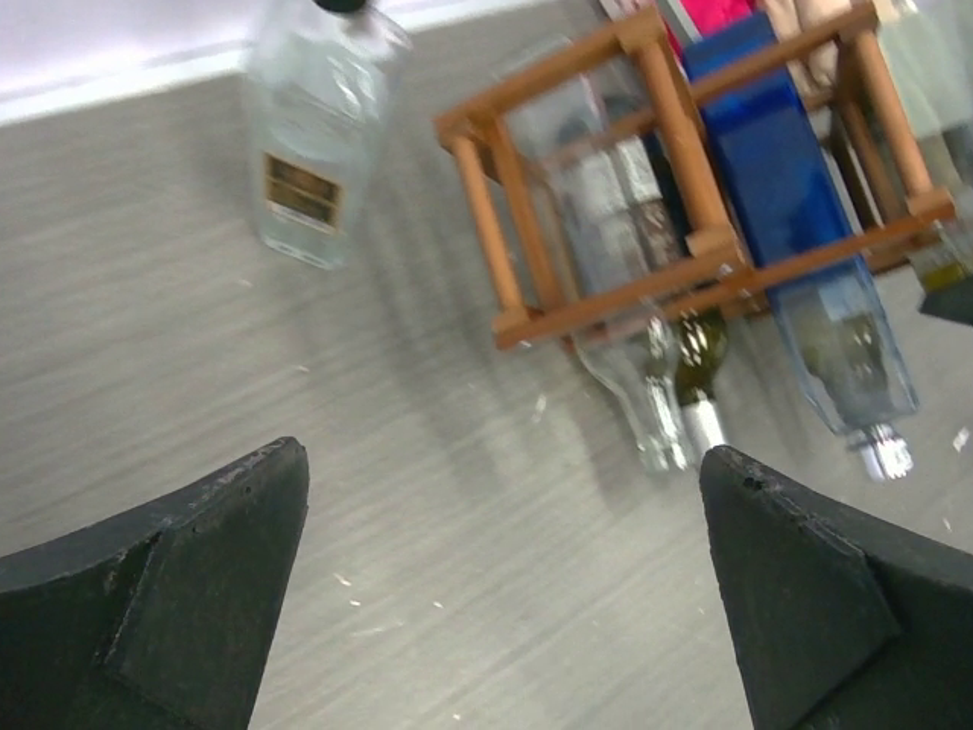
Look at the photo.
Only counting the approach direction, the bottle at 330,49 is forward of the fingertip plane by 0.209 metres.
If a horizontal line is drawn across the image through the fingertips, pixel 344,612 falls below it.
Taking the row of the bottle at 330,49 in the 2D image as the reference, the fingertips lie below it.
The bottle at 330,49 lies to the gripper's left.
